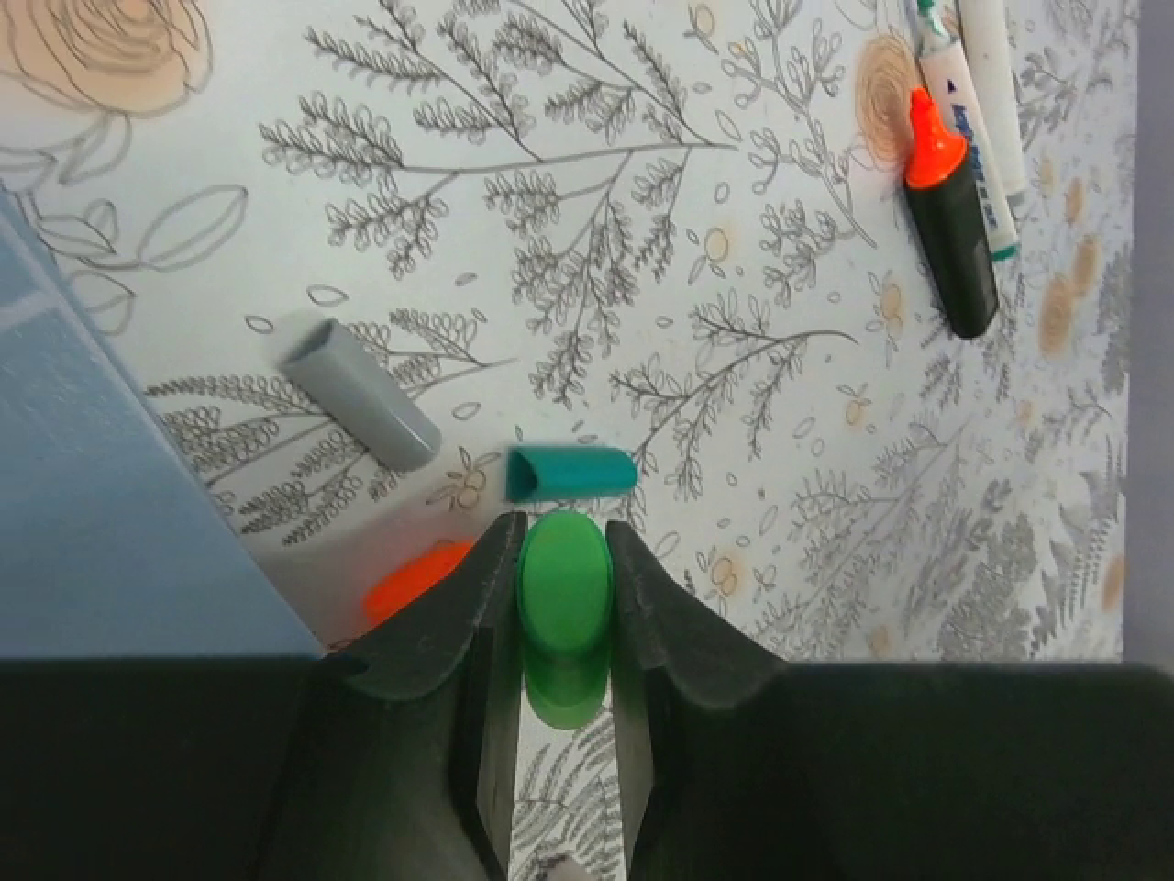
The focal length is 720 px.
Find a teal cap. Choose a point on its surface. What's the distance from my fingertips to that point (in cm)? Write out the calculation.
Where the fingertips would meet: at (566, 534), depth ~ 14.9 cm
Teal cap: at (573, 472), depth ~ 16.5 cm
Forward = object depth - fingertip depth = 16.5 - 14.9 = 1.6 cm
Right of the fingertips ~ 0.1 cm
Down from the fingertips ~ -1.2 cm
Straight-line distance = sqrt(forward**2 + right**2 + down**2) = sqrt(1.6**2 + 0.1**2 + (-1.2)**2) = 2.0 cm
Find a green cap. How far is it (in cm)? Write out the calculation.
Position in the image: (565, 615)
Edge pixels: (565, 511), (565, 729)
Apparent span = 729 - 511 = 218 px
Real span ~ 3.5 cm
Distance = focal length * real span / apparent span = 720 * 3.5 / 218 = 11.6 cm
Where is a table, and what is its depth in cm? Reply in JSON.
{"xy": [771, 604], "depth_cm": 23.3}
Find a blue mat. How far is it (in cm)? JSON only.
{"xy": [92, 496], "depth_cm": 11.1}
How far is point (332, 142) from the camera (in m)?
0.13
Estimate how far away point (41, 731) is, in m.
0.03
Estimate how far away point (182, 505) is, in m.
0.12
